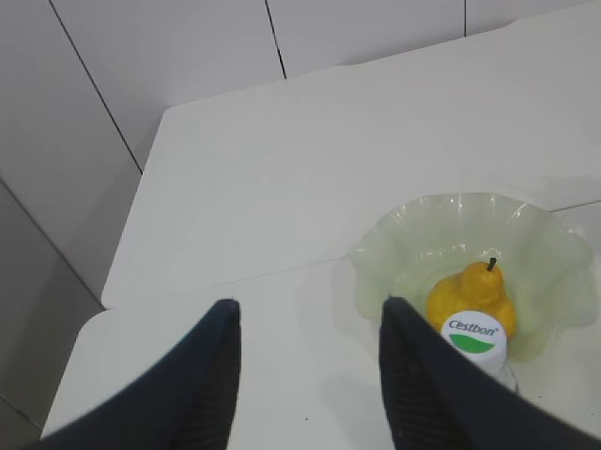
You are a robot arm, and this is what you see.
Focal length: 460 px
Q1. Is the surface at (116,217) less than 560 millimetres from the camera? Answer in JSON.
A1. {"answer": false}

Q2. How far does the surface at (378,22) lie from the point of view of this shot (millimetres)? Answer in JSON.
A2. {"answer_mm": 987}

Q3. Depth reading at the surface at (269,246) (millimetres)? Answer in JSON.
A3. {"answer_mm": 608}

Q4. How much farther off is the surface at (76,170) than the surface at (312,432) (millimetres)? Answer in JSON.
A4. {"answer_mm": 720}

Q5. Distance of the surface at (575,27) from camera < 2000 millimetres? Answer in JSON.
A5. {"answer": true}

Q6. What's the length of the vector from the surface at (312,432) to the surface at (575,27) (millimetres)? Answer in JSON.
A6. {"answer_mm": 926}

